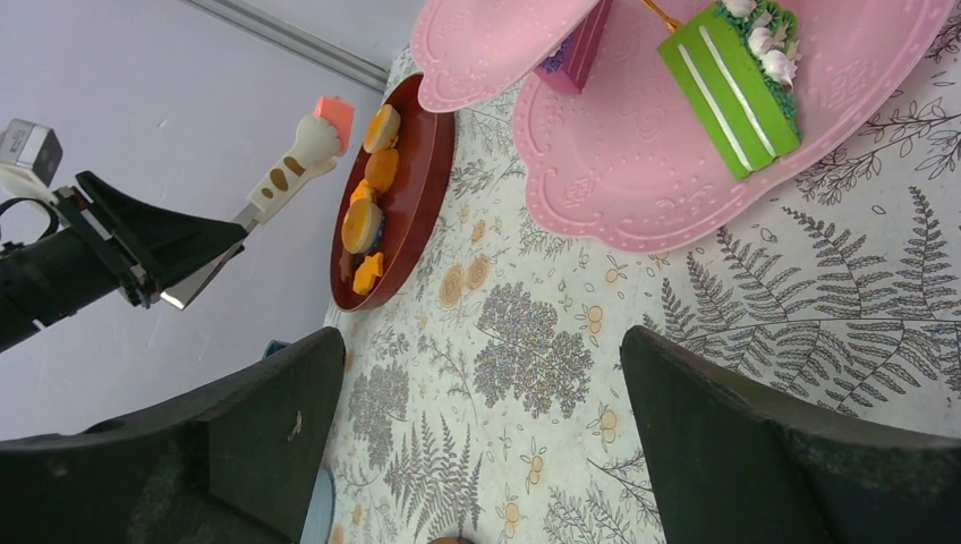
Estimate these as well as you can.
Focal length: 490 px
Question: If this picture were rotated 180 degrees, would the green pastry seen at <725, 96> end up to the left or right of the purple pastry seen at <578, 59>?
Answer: left

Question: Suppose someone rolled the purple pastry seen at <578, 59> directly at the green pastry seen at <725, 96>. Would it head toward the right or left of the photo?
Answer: right

